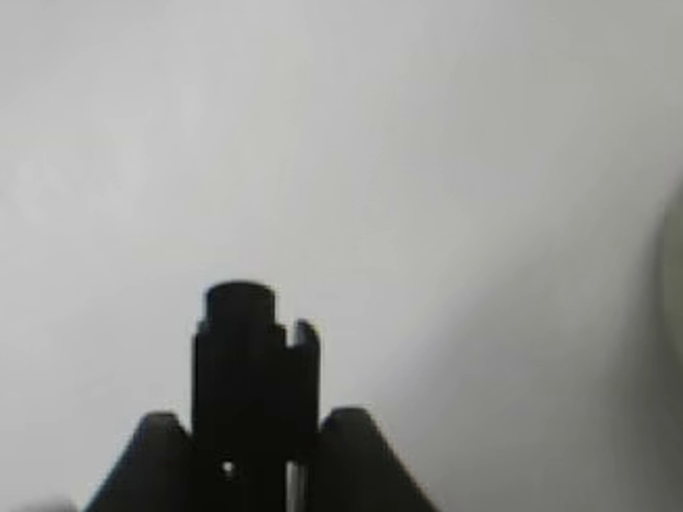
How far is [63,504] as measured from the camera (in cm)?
23.3

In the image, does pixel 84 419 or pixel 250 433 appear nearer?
pixel 250 433

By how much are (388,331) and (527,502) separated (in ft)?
0.161

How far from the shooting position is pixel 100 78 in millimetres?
232

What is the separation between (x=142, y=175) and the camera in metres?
0.233

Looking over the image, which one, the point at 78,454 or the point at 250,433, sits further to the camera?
the point at 78,454

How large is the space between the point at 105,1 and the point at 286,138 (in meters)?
0.052

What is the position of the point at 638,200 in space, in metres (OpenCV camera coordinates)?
(0.065, -0.012, 0.231)

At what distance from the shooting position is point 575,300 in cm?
23.1

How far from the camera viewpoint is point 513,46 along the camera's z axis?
230 mm

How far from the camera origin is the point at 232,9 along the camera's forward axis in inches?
9.10

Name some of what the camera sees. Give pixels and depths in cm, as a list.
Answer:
- pen barrel [248, 440]: 11.5 cm

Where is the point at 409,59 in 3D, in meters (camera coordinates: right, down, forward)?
(0.015, -0.044, 0.231)

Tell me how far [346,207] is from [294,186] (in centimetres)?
1.3

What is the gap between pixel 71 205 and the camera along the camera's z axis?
23.3cm

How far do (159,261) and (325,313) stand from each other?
4.0 centimetres

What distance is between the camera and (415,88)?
23.1cm
